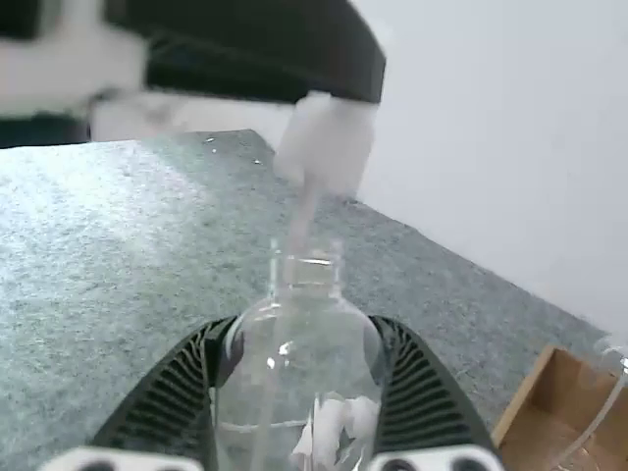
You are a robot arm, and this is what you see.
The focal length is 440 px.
The estimated depth of the surface at (137, 431) from the camera is 3 inches.
The estimated depth of the surface at (61, 255) from the camera is 15 inches.
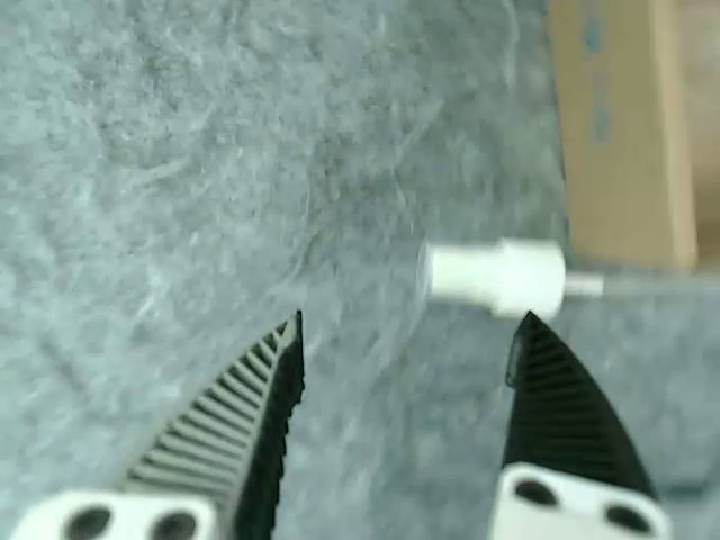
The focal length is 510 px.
The estimated depth of the grey carpet located at (170, 135) from the camera is 6 inches.
The estimated depth of the surface at (417, 137) from the camera is 7 inches.
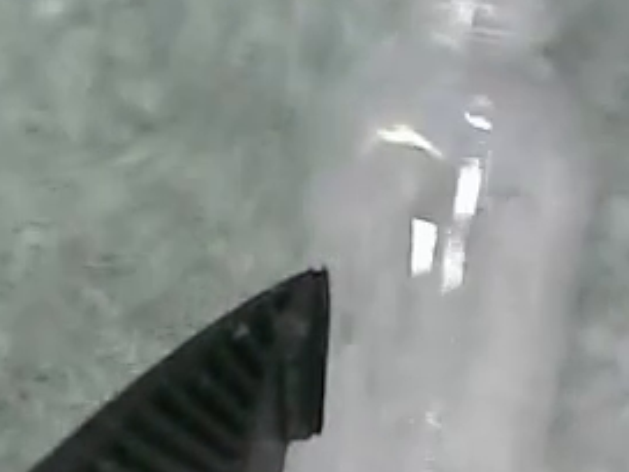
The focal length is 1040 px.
The estimated depth of the uncapped bottle located at (449, 283) from the camera is 7 inches.
The estimated depth of the surface at (558, 15) from the camera is 7 inches.
